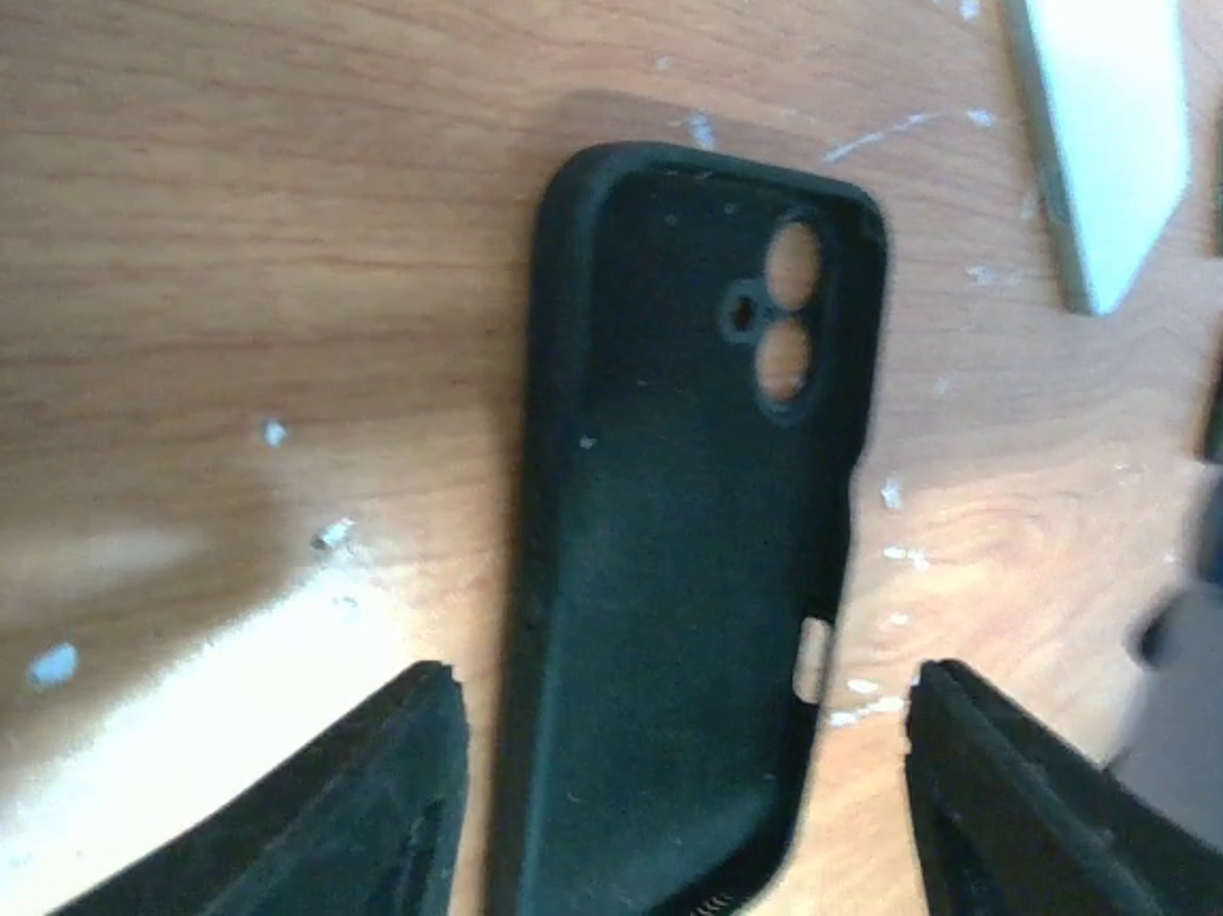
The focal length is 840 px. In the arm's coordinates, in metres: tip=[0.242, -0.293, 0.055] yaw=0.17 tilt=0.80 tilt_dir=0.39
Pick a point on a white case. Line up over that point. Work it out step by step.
White case: at (1100, 86)
Spot straight below the gripper: (479, 584)
Offset right in the image ≈ 0.182 m
Offset up in the image ≈ 0.080 m
Image right, in the arm's axes = (cos(yaw), sin(yaw)) = (cos(0.17), sin(0.17)) = (0.986, 0.169)
Image up, in the arm's axes = (-sin(yaw), cos(yaw)) = (-0.169, 0.986)
Move = offset right * image right + offset up * image up = 0.182 * (0.986, 0.169) + 0.080 * (-0.169, 0.986) = (0.166, 0.110) m
Goal = tip + move = (0.242, -0.293) + (0.166, 0.110) = (0.408, -0.183) m
Distance to move = sqrt(0.166^2 + 0.110^2) = 0.199 m
Lined up before the move (within 0.02 m)? 0.199 >= 0.02, so no
